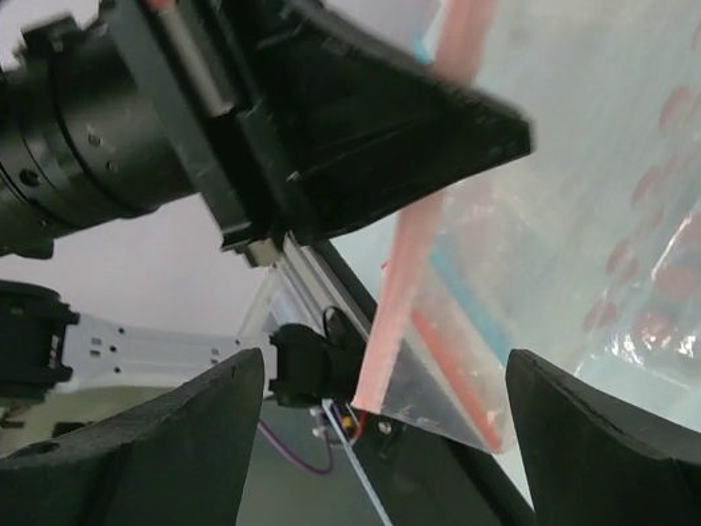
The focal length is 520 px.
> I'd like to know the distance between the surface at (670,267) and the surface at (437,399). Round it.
About 27 cm apart.
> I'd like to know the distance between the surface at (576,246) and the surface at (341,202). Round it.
About 33 cm apart.
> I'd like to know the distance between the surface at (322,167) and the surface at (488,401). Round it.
About 38 cm apart.
